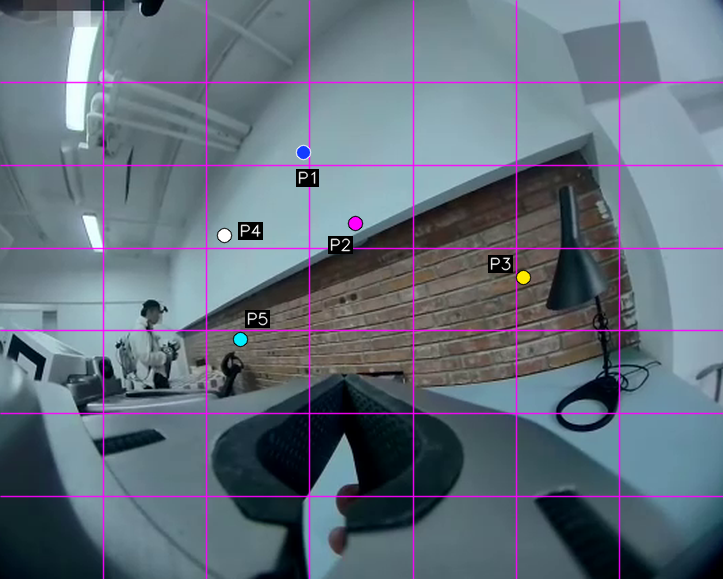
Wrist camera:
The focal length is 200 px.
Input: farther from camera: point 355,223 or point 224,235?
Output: Point 224,235
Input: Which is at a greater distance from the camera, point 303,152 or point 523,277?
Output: Point 303,152
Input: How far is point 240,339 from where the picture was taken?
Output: About 165.8cm
